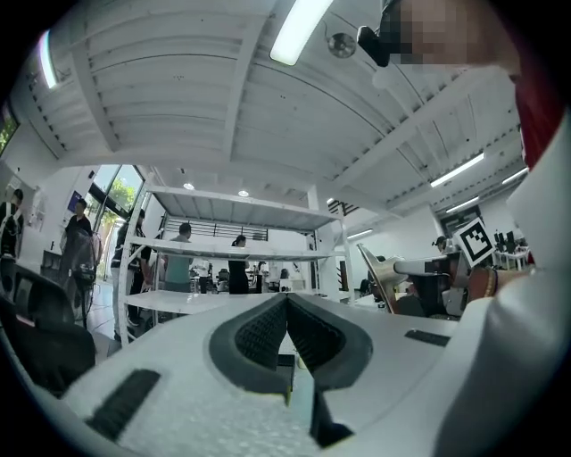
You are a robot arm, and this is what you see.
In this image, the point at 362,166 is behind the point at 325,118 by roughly 0.6 metres.
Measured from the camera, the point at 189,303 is 0.8 metres away.
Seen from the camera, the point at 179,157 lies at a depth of 1.5 metres.
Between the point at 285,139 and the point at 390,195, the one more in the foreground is the point at 285,139.
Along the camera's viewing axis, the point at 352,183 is 2.6 metres out.
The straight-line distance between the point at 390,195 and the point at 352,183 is 1.4 metres.
